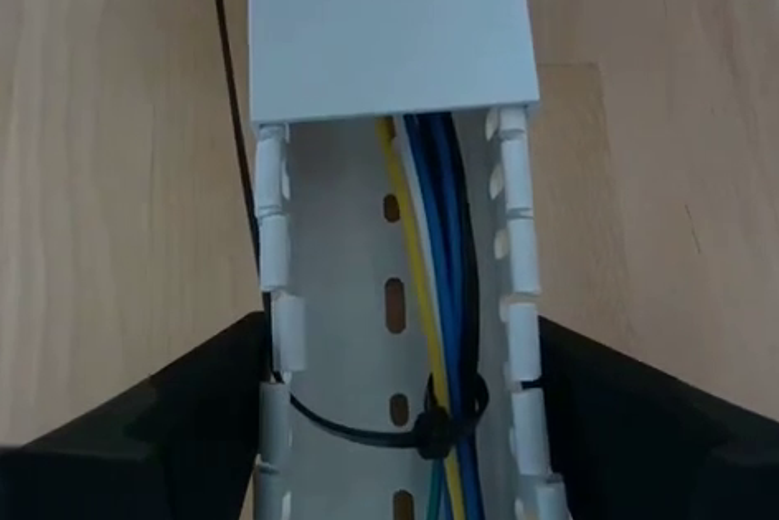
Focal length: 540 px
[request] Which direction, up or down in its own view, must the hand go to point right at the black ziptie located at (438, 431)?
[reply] down
